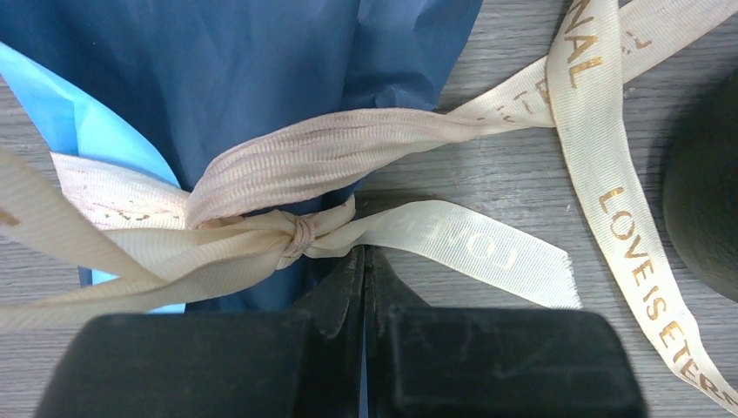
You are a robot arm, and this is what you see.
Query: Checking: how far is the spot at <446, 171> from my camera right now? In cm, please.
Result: Roughly 14.6 centimeters.
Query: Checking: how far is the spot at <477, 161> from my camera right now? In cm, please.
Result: Roughly 14.6 centimeters.
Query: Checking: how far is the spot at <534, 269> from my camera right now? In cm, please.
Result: Roughly 15.1 centimeters.
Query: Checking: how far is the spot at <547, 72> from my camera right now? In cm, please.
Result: Roughly 13.4 centimeters.
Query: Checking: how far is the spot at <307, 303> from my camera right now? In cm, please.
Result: Roughly 8.9 centimeters.
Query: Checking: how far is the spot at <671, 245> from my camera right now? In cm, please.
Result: Roughly 14.9 centimeters.
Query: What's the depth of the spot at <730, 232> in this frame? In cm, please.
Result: Roughly 11.7 centimeters.
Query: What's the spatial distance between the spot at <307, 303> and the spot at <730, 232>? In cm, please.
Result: Roughly 13.2 centimeters.
